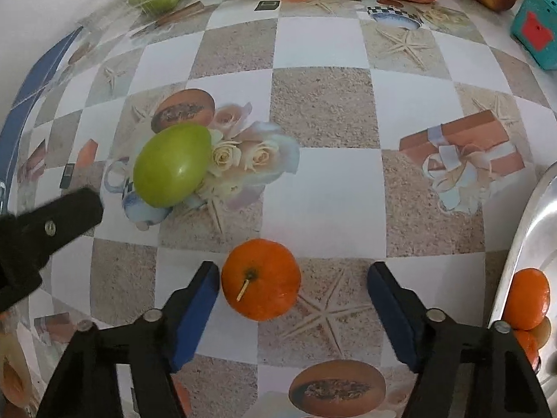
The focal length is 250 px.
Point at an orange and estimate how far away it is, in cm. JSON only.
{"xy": [261, 279], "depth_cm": 9.9}
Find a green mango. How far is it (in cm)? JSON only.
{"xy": [172, 165], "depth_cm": 11.6}
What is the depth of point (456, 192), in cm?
12.6
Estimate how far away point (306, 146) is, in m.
0.14
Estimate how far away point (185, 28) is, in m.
0.19
